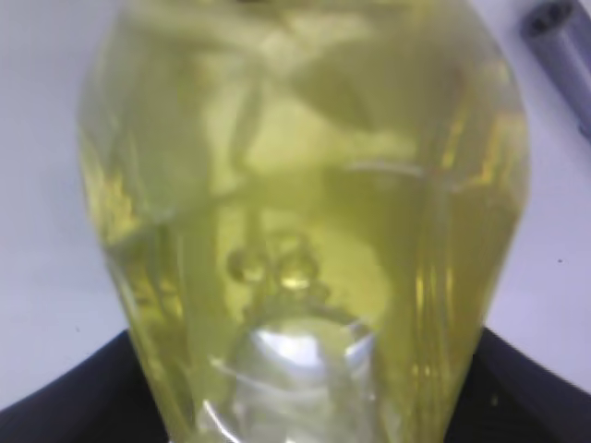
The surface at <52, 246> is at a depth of 5.1 inches.
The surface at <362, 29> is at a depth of 3.9 inches.
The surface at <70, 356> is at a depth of 6.2 inches.
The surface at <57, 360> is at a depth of 6.2 inches.
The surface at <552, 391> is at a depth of 2.9 inches.
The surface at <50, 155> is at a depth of 4.4 inches.
